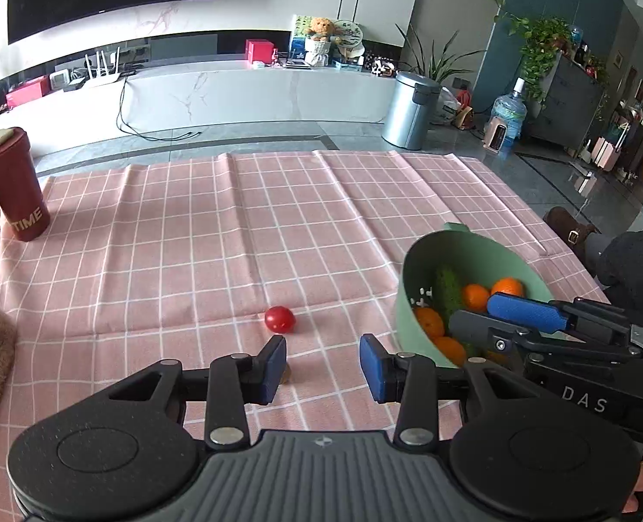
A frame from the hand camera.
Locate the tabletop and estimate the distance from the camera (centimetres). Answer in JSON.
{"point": [190, 244], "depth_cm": 37}
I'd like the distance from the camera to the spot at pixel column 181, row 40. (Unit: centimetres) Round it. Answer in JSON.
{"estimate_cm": 132}
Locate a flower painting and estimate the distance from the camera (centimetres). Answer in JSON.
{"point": null, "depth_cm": null}
